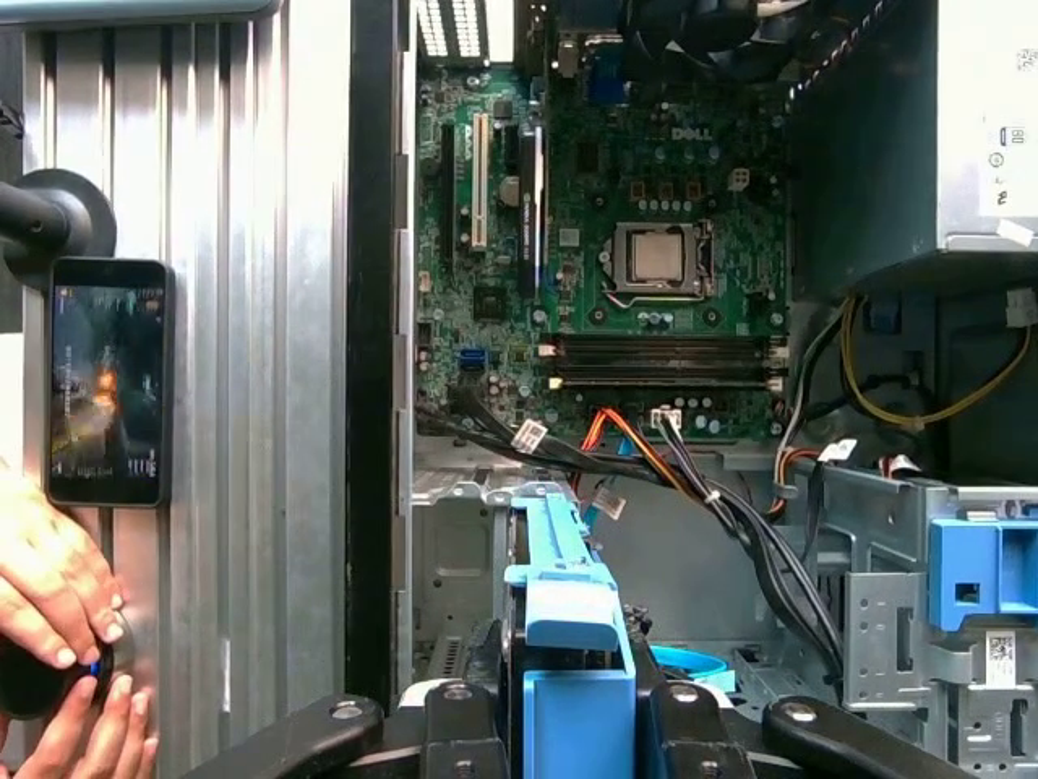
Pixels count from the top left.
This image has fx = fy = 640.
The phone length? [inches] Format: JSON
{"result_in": 6.4}
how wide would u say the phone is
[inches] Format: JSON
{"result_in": 3.2}
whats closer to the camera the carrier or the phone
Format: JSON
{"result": "carrier"}
